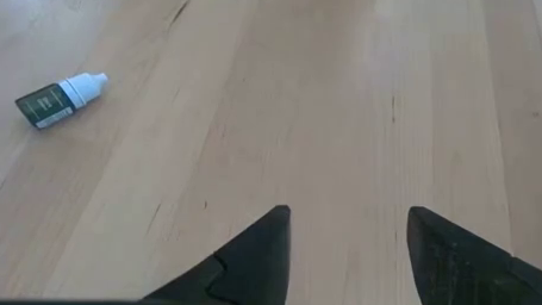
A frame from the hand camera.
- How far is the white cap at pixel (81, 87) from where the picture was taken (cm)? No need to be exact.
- Roughly 23 centimetres
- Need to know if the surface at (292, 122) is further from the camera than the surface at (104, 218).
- Yes
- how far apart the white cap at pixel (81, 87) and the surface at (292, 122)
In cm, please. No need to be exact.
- Roughly 12 centimetres
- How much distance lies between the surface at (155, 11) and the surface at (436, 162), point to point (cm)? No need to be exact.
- Roughly 22 centimetres
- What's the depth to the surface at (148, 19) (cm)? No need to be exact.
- Roughly 29 centimetres
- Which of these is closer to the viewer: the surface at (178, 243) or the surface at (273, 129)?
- The surface at (178, 243)
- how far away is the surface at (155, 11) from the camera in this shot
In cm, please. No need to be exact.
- Roughly 29 centimetres
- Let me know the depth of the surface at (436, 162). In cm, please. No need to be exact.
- Roughly 23 centimetres
